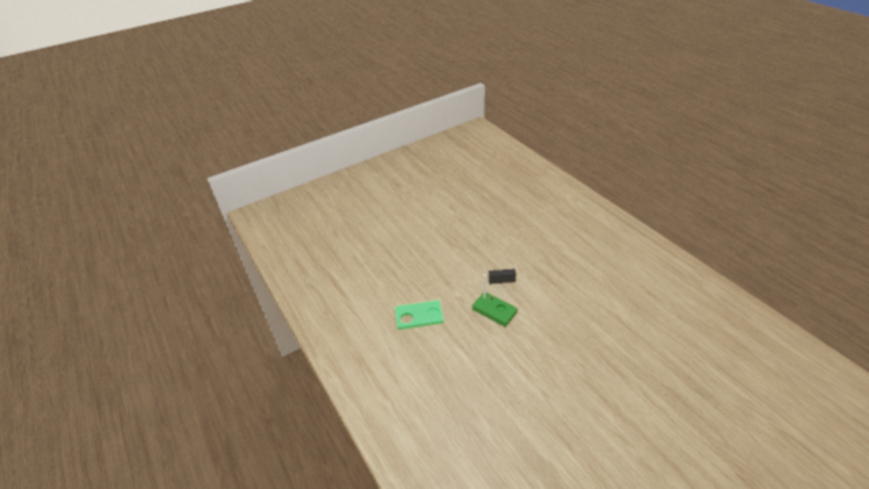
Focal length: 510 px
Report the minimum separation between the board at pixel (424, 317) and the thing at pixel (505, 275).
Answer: 0.12 metres
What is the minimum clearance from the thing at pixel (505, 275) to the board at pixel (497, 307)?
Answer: 0.03 metres
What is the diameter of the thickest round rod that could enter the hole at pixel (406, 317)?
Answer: 0.03 metres
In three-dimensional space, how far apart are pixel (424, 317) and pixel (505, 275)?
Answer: 0.20 metres
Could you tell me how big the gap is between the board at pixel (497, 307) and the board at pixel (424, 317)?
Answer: 0.06 metres
